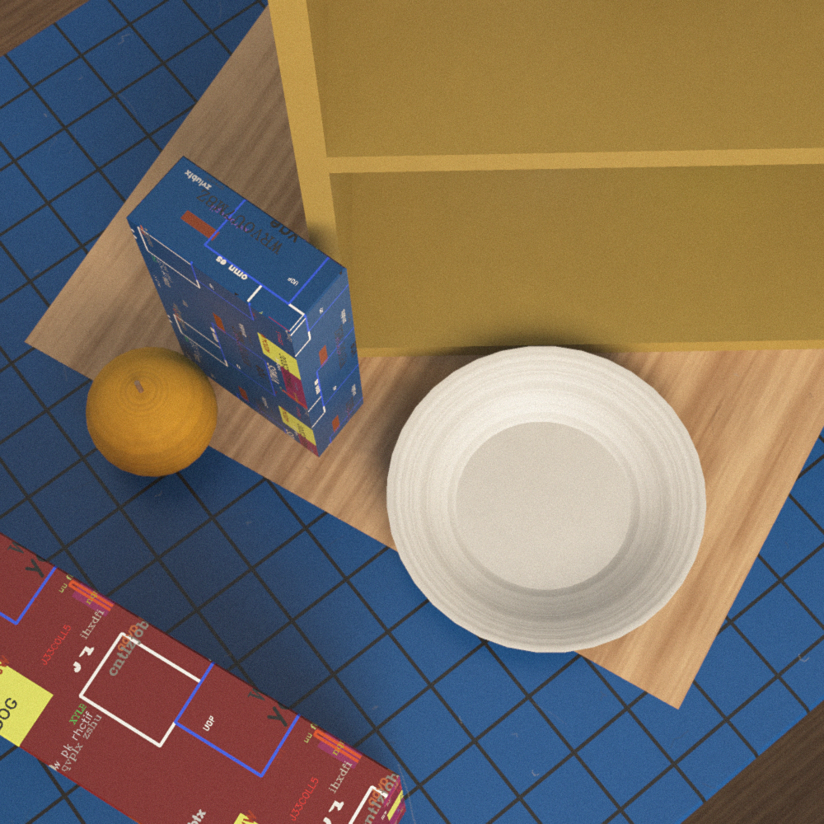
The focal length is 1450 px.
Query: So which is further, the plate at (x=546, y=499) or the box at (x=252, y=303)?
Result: the plate
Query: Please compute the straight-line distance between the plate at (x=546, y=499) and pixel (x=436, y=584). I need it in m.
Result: about 0.073m
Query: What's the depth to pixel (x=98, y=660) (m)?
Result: about 0.539m
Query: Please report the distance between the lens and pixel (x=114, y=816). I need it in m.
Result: about 0.670m
